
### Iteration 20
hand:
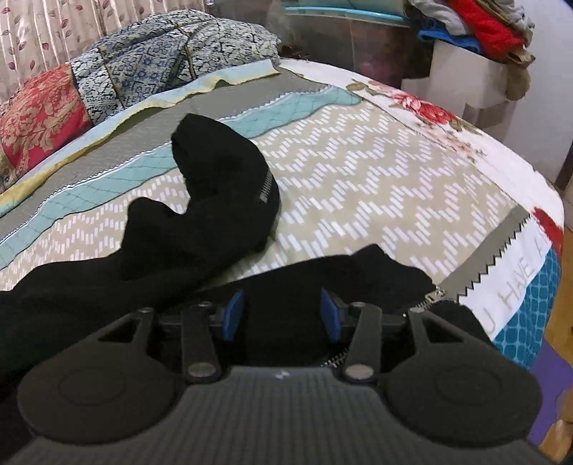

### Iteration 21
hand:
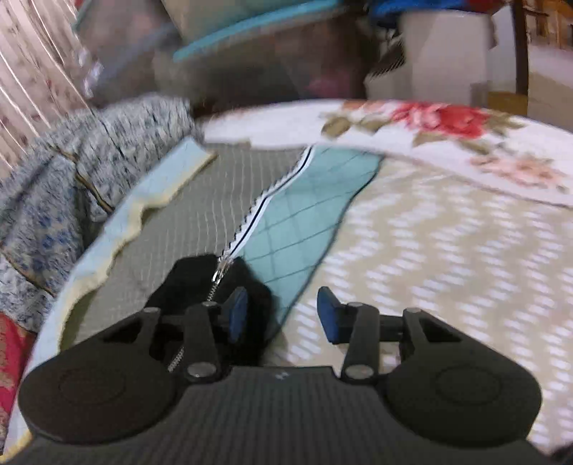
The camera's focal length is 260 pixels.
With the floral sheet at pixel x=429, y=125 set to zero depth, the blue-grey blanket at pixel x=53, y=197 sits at 3.5 inches.
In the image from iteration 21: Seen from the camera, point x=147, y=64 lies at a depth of 21.7 inches.
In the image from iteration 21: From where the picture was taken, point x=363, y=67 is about 14.1 inches away.
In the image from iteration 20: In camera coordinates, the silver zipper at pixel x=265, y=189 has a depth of 8.0 inches.
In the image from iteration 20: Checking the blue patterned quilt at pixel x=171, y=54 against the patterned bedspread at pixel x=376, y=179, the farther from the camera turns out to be the blue patterned quilt.
